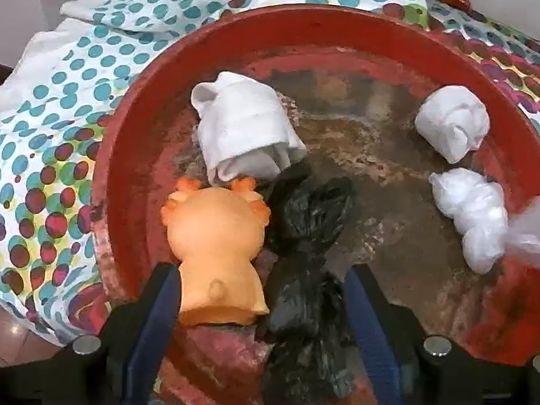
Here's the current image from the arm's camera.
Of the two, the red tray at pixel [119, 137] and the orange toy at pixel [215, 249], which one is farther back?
The red tray.
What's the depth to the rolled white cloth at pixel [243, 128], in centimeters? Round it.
21 centimeters.
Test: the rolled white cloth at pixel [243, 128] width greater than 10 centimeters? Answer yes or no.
No.
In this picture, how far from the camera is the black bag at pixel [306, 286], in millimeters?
185 millimeters.
